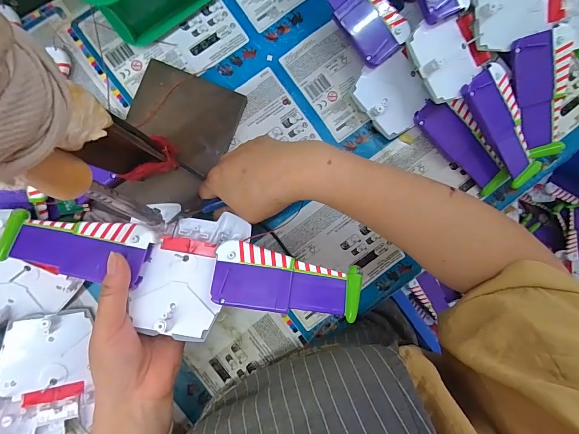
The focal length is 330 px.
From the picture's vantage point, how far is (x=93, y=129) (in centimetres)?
15.6

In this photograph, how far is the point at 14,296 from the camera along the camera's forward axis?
12.81 inches

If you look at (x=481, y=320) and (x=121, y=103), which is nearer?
(x=481, y=320)

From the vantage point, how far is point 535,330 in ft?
0.666

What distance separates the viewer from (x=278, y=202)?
27.0cm

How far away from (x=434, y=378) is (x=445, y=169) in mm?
223

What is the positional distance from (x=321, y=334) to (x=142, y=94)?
0.306 m

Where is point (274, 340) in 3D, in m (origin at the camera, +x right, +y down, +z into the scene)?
(-0.016, 0.132, 0.357)

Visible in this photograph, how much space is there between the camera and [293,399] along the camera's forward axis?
246mm

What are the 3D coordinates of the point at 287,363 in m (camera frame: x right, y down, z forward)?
(-0.002, 0.126, 0.286)

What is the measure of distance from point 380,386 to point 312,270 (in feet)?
0.320

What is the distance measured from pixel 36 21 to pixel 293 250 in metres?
0.342

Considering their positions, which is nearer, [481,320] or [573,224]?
[481,320]

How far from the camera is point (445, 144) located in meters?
0.344

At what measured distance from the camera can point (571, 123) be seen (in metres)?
0.361

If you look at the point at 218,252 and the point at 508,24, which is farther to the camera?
the point at 508,24

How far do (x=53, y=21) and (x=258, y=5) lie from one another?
0.671 ft

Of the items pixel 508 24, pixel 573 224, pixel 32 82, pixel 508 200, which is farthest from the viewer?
pixel 573 224

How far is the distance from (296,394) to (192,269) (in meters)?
0.131

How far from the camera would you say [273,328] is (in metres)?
0.357

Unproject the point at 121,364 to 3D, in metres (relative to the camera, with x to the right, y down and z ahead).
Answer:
(-0.125, 0.110, 0.251)

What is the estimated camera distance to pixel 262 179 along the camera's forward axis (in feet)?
0.869

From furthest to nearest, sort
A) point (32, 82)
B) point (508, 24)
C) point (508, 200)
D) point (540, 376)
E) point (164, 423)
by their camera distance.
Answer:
point (508, 200)
point (508, 24)
point (164, 423)
point (540, 376)
point (32, 82)
